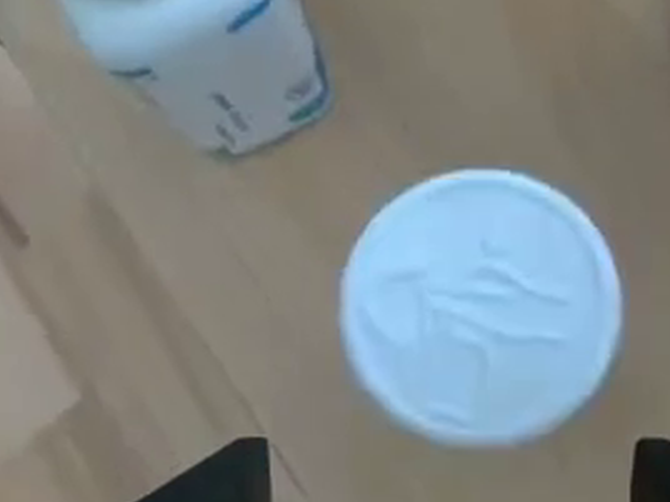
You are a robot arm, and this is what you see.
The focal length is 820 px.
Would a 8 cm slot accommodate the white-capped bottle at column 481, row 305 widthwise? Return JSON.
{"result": true}

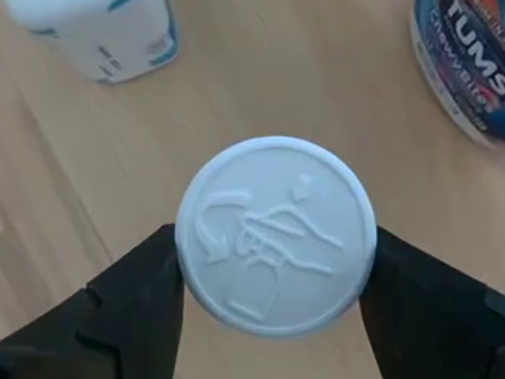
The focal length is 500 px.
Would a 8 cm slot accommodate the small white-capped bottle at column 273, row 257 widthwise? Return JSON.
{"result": true}

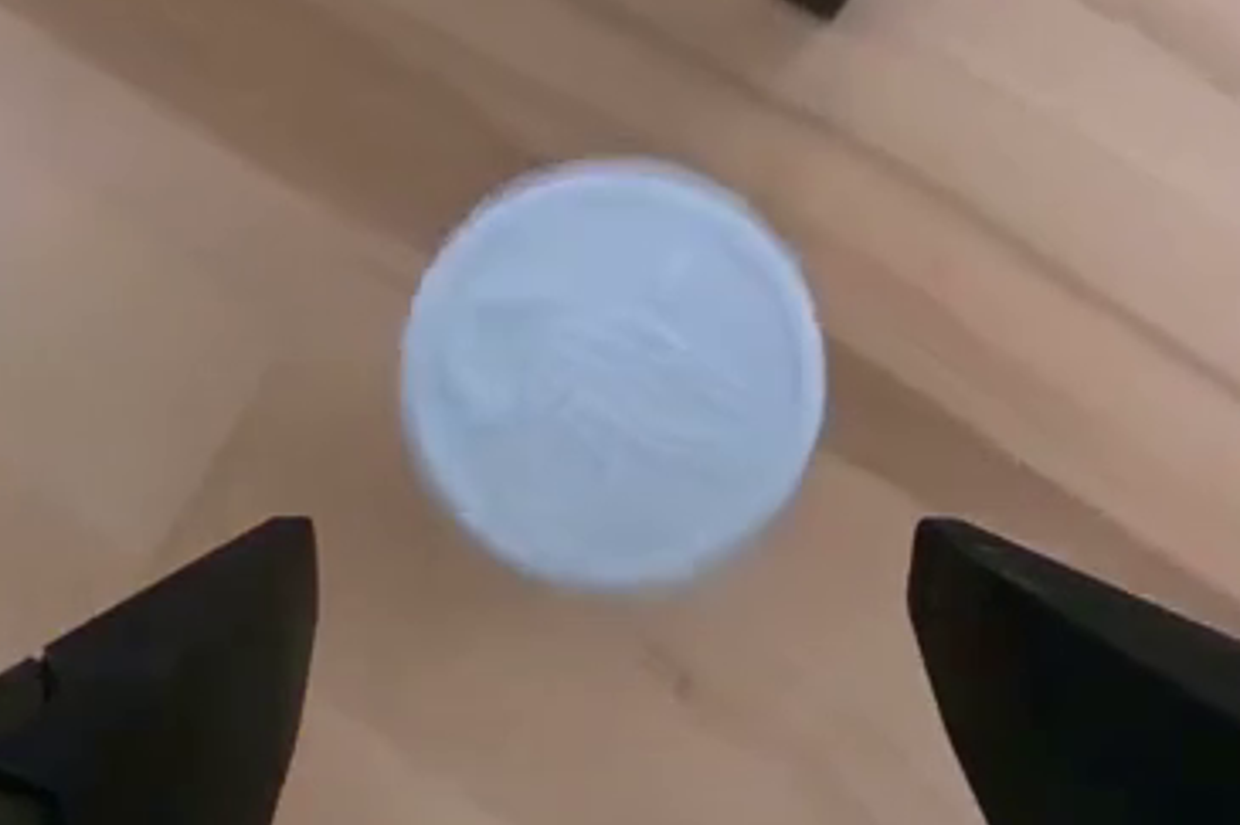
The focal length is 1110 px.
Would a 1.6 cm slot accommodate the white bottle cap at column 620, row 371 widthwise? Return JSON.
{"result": false}

